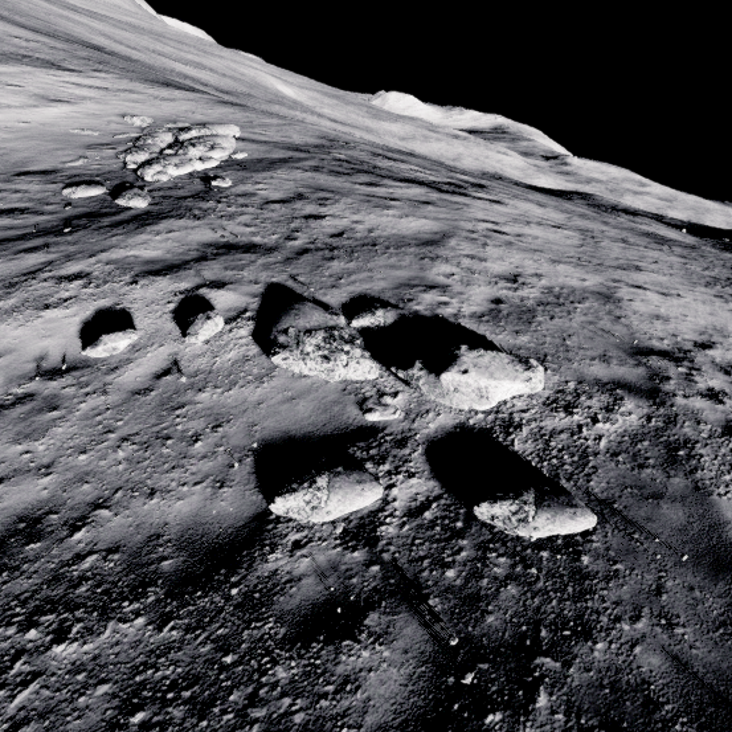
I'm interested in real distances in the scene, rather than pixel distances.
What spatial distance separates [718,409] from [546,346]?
2512 mm

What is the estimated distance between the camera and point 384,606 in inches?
144

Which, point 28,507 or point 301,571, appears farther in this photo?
point 28,507

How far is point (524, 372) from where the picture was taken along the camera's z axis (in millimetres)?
5607

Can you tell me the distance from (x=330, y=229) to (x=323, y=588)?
8.32 metres

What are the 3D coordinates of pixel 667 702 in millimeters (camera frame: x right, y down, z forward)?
(2158, 2398, 3112)

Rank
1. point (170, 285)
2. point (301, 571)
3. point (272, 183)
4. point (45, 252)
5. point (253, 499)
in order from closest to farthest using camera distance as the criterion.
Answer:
1. point (301, 571)
2. point (253, 499)
3. point (170, 285)
4. point (45, 252)
5. point (272, 183)

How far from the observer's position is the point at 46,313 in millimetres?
6878

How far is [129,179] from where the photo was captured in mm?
11943

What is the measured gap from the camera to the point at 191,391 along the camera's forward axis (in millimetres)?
5718

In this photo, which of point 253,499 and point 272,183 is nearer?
point 253,499

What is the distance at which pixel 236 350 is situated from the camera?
632cm

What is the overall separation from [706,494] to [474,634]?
10.5 ft

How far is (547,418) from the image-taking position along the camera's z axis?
5.55 m

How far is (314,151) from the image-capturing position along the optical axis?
16627 millimetres

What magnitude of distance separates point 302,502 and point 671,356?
7.03 meters

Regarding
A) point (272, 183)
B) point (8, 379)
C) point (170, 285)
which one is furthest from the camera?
point (272, 183)

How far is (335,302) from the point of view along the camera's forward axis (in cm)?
726

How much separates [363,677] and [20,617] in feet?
9.57

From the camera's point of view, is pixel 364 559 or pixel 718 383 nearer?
pixel 364 559

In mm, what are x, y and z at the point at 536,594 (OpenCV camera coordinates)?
(1483, 1982, 3748)

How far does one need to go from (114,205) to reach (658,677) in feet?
42.2

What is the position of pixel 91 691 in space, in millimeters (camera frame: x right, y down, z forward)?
(-2028, 2400, 3179)
